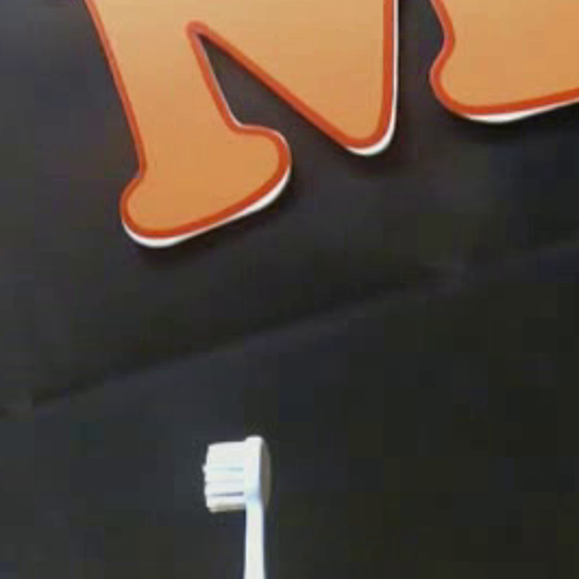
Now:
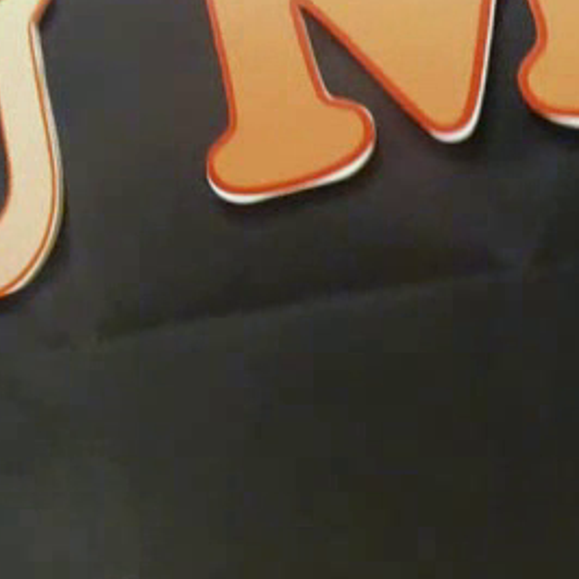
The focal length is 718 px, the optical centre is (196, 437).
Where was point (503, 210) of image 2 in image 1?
[431, 218]
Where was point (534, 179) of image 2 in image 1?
[458, 182]
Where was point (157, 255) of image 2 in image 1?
[82, 310]
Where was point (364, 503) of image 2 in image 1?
[336, 532]
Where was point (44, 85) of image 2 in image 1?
out of view
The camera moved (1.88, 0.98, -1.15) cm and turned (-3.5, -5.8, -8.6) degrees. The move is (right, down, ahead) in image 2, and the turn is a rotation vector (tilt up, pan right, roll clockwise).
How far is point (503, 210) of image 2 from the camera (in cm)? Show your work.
In image 1: (431, 218)
Lens distortion: too large to triangulate
Estimated depth ≈ 37.9 cm
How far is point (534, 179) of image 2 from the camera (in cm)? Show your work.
In image 1: (458, 182)
Lens distortion: too large to triangulate
Estimated depth ≈ 36.2 cm
